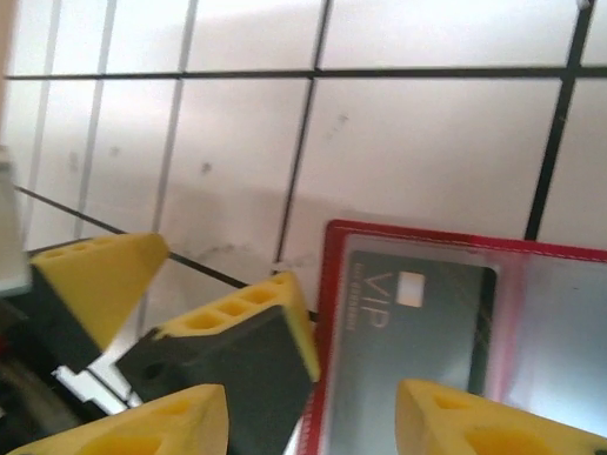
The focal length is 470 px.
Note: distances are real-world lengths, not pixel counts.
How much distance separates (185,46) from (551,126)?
20.2 centimetres

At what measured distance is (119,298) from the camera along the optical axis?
0.760 ft

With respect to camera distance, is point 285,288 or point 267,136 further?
point 267,136

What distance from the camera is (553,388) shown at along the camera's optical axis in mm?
130

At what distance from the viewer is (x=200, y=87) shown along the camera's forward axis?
253 millimetres

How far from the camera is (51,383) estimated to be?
0.530 ft

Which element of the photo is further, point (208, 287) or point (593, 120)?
point (208, 287)

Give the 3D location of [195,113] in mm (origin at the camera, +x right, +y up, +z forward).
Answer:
(-59, 62, 254)

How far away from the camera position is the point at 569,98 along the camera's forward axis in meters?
0.137

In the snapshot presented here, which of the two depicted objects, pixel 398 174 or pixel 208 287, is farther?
pixel 208 287

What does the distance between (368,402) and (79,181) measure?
0.275m

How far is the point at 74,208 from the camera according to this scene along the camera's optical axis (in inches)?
13.57

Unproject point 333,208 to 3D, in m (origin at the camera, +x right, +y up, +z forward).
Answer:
(0.012, 0.008, 0.190)

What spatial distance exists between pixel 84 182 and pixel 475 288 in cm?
29.2

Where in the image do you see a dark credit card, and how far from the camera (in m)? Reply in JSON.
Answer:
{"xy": [406, 348], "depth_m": 0.160}

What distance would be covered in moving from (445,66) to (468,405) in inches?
4.85

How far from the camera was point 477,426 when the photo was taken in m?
0.070

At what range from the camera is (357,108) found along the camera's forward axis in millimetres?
185
